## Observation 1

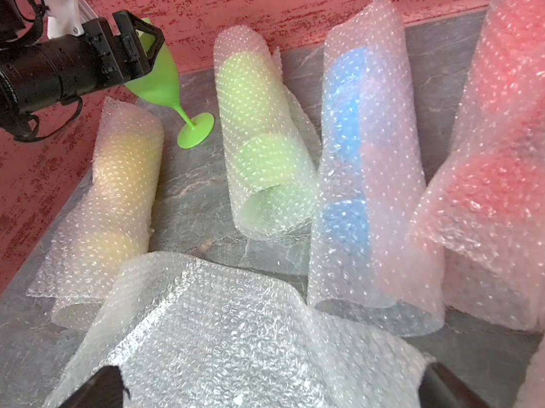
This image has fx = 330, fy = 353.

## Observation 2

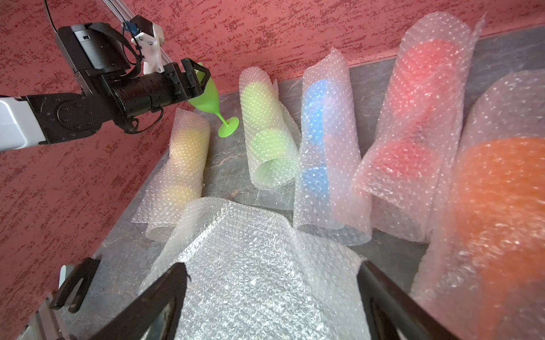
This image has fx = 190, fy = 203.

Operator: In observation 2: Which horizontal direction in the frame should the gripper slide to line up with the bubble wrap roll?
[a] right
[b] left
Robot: [a]
